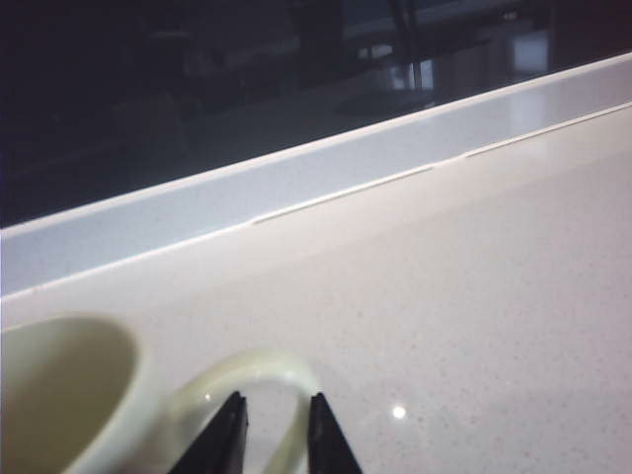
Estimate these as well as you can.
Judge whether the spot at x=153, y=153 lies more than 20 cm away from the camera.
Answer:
yep
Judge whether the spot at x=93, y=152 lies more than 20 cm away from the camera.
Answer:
yep
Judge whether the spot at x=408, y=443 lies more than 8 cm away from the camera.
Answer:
yep
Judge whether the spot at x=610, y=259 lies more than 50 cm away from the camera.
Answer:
nope
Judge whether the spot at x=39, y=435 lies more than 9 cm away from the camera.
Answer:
yep
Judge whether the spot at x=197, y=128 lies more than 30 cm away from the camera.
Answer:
yep
